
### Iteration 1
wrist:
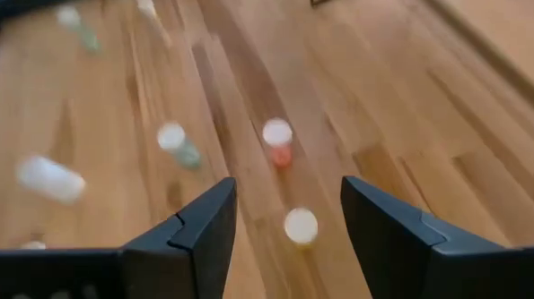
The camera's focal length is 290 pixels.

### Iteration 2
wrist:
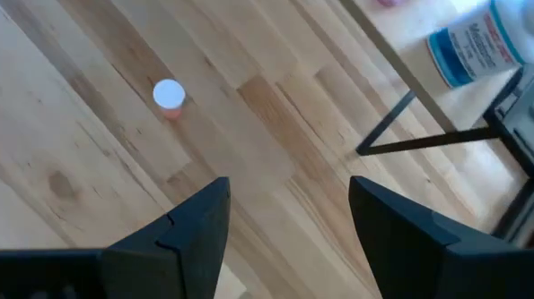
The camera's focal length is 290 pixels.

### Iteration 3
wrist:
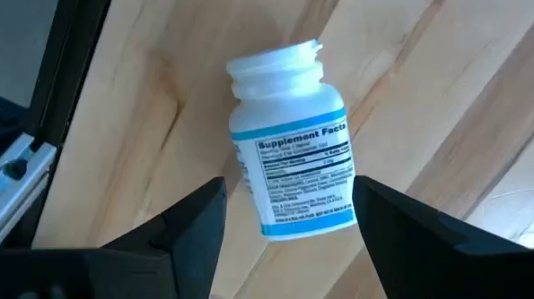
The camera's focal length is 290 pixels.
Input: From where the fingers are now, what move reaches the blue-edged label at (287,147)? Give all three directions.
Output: Left 0.2 cm, then up 1.1 cm, then forward 1.3 cm.
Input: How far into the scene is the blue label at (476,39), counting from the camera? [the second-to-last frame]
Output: 19.4 cm.
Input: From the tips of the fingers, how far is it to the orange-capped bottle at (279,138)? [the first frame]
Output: 16.3 cm.
